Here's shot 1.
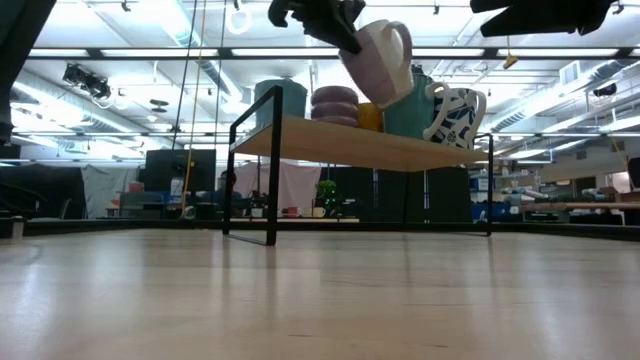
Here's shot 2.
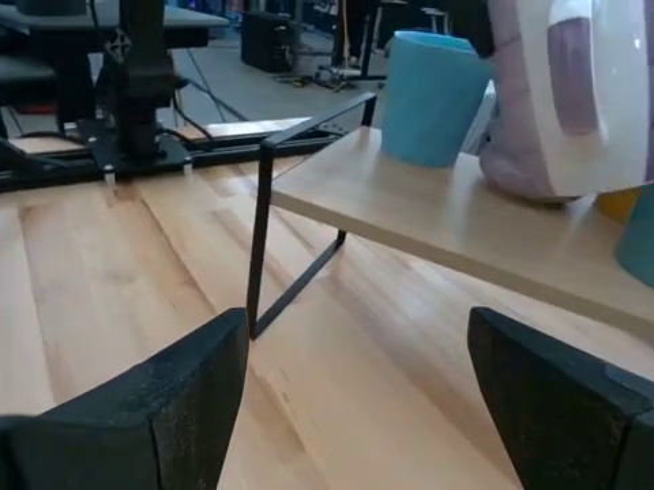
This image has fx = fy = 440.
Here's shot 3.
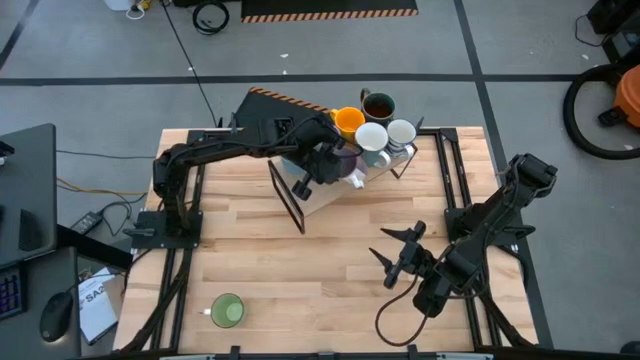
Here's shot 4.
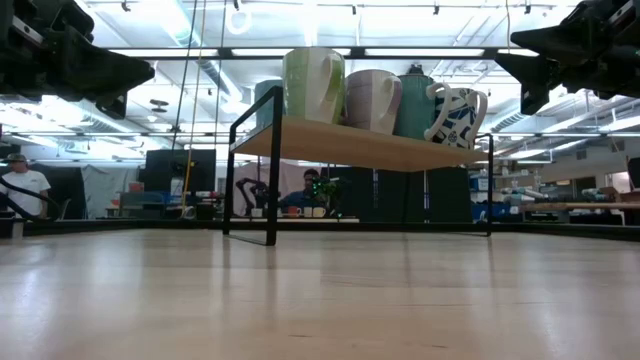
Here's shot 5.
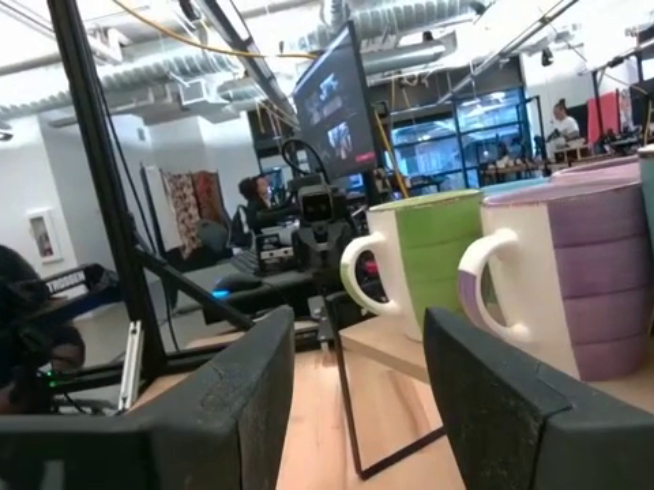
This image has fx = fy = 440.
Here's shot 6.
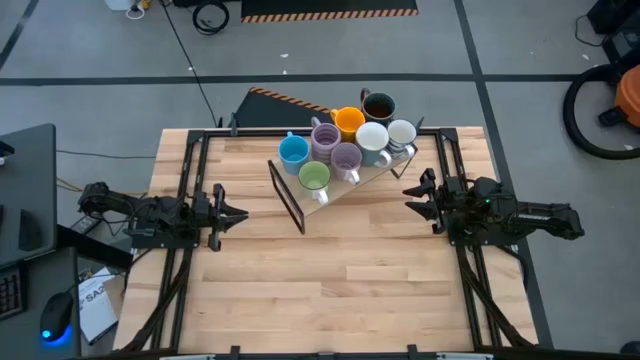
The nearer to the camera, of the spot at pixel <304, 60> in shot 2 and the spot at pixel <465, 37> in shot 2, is the spot at pixel <465, 37> in shot 2.
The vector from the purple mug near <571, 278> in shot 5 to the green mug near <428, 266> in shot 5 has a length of 10.5 centimeters.
